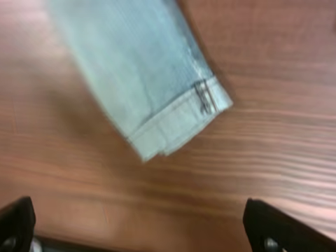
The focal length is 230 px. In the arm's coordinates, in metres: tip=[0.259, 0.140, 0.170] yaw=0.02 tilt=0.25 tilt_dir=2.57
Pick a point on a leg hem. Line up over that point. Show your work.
Leg hem: at (174, 130)
Going straight down, the gripper lands at: (177, 111)
Gap right in the image ≈ -0.003 m
Gap up in the image ≈ -0.023 m
Image right, in the arm's axes = (cos(yaw), sin(yaw)) = (cos(0.02), sin(0.02)) = (1.000, 0.020)
Image up, in the arm's axes = (-sin(yaw), cos(yaw)) = (-0.020, 1.000)
Move = gap right · image right + gap up · image up = -0.003 · (1.000, 0.020) + (-0.023) · (-0.020, 1.000) = (-0.003, -0.023) m
Goal = tip + move = (0.259, 0.140) + (-0.003, -0.023) = (0.256, 0.117) m
Length of the move = √((-0.003)² + (-0.023)²) = 0.023 m
Lined up before moving (within 0.02 m)? 0.023 ≥ 0.02, so no
